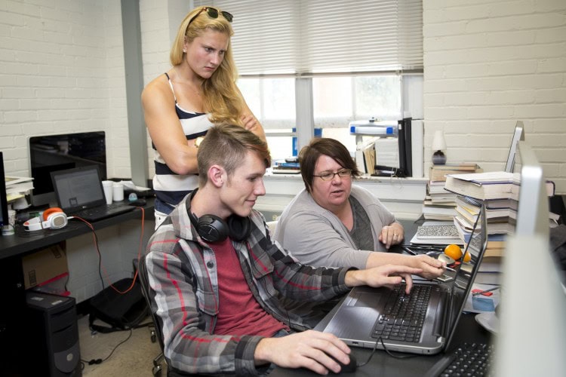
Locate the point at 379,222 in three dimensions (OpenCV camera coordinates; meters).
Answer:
(0.42, 0.15, 2.33)

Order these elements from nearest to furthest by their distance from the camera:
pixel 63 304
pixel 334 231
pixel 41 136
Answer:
pixel 334 231 → pixel 63 304 → pixel 41 136

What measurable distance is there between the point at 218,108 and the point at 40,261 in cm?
167

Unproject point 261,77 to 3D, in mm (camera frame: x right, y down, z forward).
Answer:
(-161, -836, 4043)

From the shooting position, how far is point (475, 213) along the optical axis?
182 cm

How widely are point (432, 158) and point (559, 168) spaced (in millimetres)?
690

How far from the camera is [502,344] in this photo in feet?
1.31

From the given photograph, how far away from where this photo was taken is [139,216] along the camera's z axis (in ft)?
11.1

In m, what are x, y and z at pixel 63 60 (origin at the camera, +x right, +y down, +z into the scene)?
(-1.48, -0.86, 3.64)

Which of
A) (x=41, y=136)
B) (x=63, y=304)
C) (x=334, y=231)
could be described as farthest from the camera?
(x=41, y=136)

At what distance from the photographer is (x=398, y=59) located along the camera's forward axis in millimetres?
3586

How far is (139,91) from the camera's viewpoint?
157 inches

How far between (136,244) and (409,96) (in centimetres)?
229

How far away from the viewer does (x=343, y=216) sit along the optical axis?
7.39ft

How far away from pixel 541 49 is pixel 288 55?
5.52 ft

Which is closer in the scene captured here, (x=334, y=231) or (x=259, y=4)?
(x=334, y=231)

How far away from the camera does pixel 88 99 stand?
388 centimetres

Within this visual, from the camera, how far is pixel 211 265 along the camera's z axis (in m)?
1.53

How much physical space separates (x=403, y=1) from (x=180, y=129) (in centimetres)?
206

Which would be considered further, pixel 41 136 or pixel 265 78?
pixel 265 78

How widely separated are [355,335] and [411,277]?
409 millimetres

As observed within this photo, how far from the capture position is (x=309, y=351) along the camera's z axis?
3.80ft
